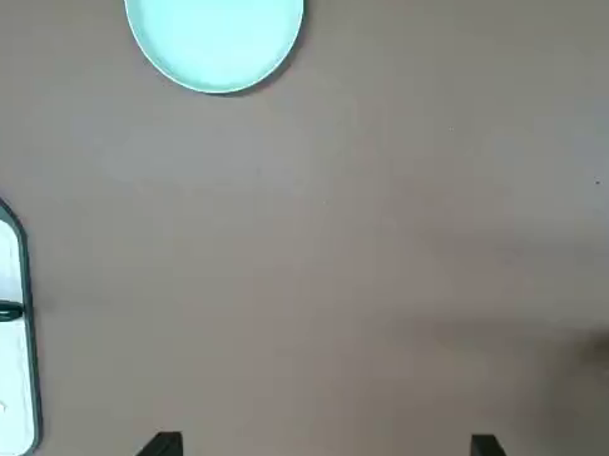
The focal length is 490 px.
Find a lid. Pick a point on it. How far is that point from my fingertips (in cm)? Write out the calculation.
Where the fingertips would meet: at (329, 441), depth ≈ 15.6 cm
Lid: at (216, 33), depth ≈ 51.0 cm
Ahead = object depth - fingertip depth = 51.0 - 15.6 = 35.4 cm
Right of the fingertips ≈ -13.9 cm
Down from the fingertips ≈ -31.6 cm
Total distance = sqrt(ahead^2 + right^2 + down^2) = sqrt(35.4^2 + (-13.9)^2 + (-31.6)^2) = 49.4 cm
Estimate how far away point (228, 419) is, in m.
0.597
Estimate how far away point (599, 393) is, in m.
0.575
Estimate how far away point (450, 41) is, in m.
0.508
